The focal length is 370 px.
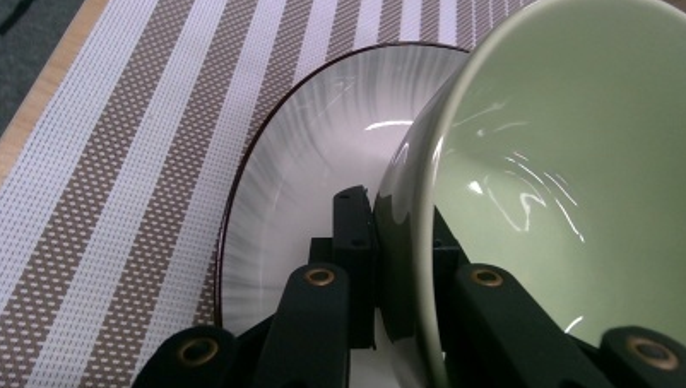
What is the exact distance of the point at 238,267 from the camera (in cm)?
9.6

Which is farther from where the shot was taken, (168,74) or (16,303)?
(168,74)

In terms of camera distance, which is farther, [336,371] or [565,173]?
[565,173]

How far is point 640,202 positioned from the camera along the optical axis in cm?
15.7

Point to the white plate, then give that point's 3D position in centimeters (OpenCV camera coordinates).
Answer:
(319, 164), at (-0.8, -1.0, 13.0)

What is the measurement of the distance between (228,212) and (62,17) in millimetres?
971

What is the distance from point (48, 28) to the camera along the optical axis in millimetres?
771

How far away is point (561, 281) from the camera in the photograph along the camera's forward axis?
16.3 centimetres

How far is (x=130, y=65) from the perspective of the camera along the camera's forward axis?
13.2 cm

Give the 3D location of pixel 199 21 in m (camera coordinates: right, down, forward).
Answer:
(-0.057, -0.069, 0.148)

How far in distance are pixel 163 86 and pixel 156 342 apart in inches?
3.40

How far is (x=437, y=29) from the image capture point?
19.9 centimetres

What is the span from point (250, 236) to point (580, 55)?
113mm

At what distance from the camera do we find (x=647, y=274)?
0.154 metres

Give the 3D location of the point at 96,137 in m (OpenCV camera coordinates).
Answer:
(-0.079, -0.018, 0.119)

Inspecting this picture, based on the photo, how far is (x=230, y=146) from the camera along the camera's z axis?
0.441 ft

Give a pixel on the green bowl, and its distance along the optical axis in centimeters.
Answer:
(575, 180), 16.4 centimeters

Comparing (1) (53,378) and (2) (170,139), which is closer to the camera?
(1) (53,378)

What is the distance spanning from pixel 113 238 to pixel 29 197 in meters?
0.025
